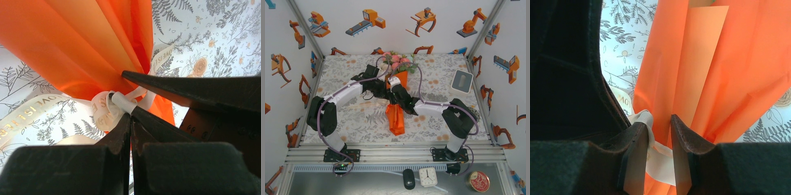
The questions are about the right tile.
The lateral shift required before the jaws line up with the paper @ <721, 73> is 7.3 cm to the right.
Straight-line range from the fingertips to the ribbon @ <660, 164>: 4.1 cm.
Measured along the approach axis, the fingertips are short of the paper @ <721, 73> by 6.2 cm.
